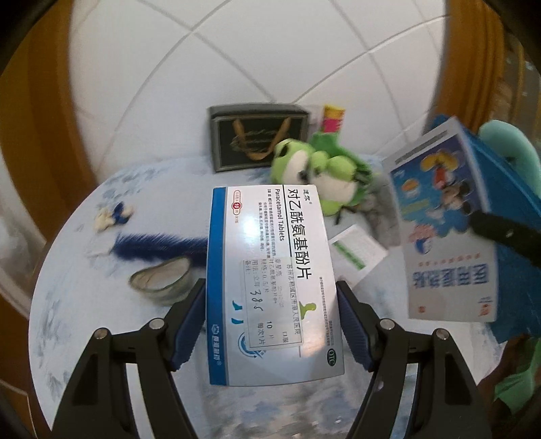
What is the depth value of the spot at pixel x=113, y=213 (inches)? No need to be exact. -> Estimated at 16 in.
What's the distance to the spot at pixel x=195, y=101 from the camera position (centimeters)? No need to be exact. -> Roughly 54 cm from the viewpoint.
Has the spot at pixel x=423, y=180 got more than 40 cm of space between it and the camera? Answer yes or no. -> No.
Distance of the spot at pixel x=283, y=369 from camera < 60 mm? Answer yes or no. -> No.
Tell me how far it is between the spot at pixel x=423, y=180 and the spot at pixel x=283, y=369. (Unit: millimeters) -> It comes to 188 mm.
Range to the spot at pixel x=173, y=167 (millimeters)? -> 602 mm, roughly.
